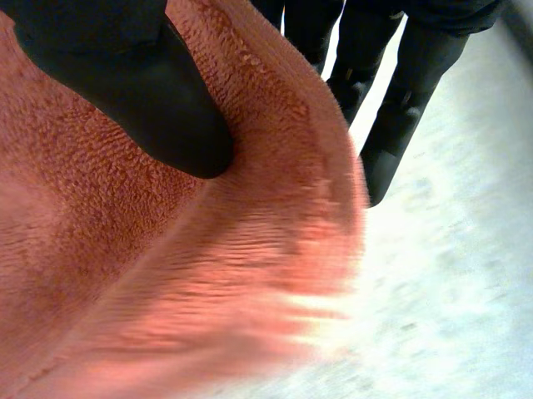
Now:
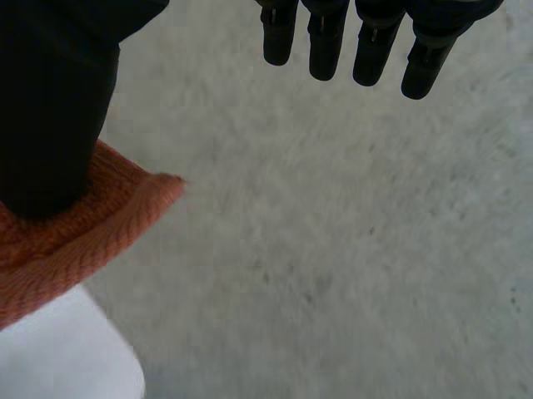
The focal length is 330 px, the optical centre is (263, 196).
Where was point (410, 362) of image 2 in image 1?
out of view
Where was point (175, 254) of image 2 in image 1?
out of view
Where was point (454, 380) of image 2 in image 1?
out of view
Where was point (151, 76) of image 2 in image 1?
out of view
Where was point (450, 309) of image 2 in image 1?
out of view
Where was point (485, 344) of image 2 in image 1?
out of view
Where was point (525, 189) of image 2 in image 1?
out of view
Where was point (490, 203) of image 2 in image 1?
out of view
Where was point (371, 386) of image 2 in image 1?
out of view
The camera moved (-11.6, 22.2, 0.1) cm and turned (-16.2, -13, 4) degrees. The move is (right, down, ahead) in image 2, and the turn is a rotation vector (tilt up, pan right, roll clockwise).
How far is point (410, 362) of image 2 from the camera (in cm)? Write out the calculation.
In image 1: out of view, so can't triangulate
Depth ≈ 52.0 cm
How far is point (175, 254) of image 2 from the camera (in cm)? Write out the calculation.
In image 1: out of view, so can't triangulate
Depth ≈ 47.0 cm
